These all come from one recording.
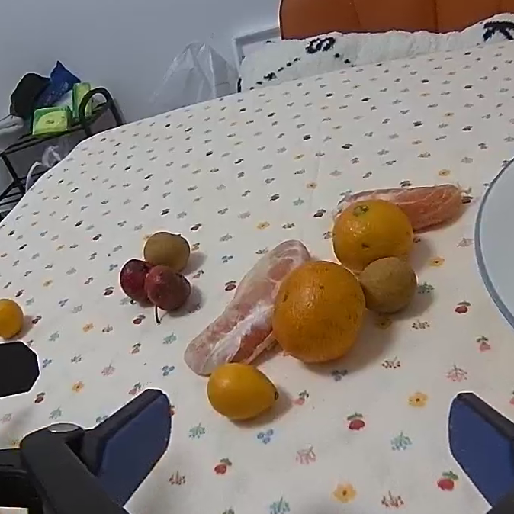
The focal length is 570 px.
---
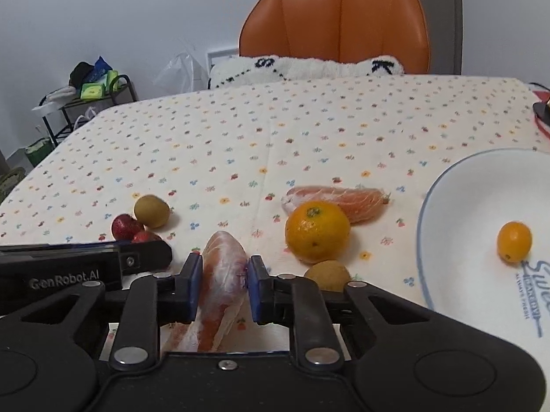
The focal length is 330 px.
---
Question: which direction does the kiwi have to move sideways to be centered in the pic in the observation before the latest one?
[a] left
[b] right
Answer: [a] left

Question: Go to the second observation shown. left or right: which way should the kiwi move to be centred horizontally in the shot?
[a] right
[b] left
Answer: [a] right

